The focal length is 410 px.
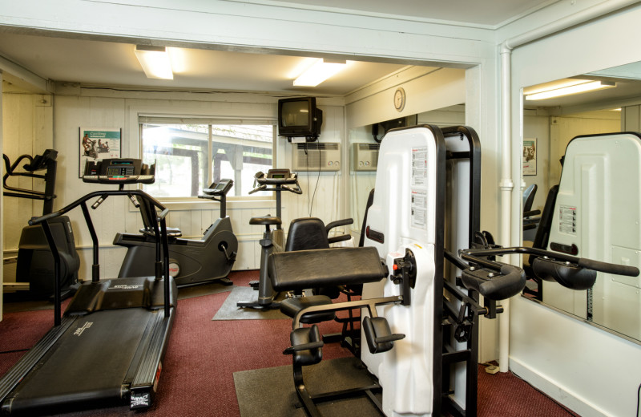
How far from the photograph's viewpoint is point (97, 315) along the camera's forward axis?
3.27m

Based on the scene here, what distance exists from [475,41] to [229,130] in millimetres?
3735

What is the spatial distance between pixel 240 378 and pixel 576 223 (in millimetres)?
2408

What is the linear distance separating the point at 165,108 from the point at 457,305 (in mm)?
4585

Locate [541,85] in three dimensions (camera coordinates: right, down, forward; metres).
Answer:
(1.42, -0.79, 2.62)

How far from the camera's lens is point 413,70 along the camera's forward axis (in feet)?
13.1

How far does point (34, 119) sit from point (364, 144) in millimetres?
4164

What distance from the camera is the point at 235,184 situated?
19.0 ft

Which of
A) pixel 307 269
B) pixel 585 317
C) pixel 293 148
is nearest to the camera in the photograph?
pixel 307 269

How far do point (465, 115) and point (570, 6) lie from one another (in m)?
0.88

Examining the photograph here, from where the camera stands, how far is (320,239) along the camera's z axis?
2867 millimetres

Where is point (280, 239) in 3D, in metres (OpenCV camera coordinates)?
(-0.45, 0.34, 4.48)

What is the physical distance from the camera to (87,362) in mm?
2570

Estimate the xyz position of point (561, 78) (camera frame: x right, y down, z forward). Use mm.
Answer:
(1451, -785, 2447)

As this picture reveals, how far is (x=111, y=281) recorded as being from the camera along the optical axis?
3703mm

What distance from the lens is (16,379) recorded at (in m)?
2.35

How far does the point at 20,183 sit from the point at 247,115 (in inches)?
114

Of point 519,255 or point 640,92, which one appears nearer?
point 640,92

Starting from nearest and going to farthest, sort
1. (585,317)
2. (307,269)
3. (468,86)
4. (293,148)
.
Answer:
1. (307,269)
2. (585,317)
3. (468,86)
4. (293,148)

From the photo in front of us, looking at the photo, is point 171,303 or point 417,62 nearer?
point 417,62

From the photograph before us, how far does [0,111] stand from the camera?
140 inches

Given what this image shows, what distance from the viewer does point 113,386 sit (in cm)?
234

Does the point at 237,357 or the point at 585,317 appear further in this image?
the point at 237,357
